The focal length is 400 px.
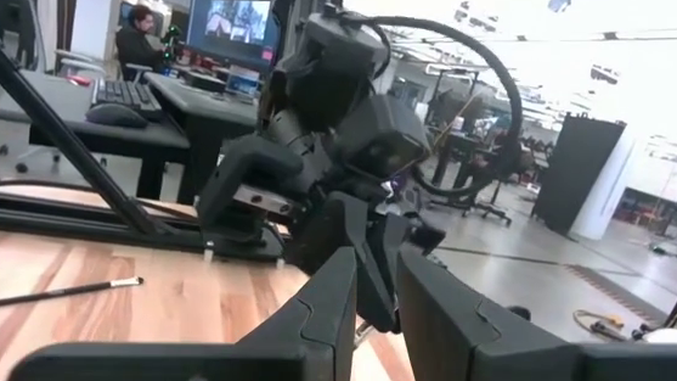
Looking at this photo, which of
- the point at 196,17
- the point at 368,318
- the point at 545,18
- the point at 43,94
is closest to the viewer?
the point at 368,318

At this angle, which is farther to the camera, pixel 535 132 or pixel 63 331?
pixel 535 132

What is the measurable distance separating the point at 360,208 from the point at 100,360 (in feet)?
0.681

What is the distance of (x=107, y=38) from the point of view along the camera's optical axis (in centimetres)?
435.6

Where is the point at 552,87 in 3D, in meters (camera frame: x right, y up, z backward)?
(2.732, 1.318, -5.023)

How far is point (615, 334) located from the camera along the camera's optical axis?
2.825m

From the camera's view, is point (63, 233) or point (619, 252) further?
point (619, 252)

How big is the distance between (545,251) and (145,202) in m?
4.677

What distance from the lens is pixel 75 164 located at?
1.575 feet

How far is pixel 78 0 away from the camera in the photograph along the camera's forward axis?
418.1cm

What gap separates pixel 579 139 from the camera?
4.941 m

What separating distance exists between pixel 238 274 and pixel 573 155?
5463 millimetres

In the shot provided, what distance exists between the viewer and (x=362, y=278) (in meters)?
0.213

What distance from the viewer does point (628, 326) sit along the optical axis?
3.066 meters

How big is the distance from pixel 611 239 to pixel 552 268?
1.499 metres

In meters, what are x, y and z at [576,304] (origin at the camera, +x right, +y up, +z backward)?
(1.956, -0.938, -3.212)

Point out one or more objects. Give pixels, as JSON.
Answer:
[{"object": "desk", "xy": [206, 101]}]

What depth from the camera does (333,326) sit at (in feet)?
0.210
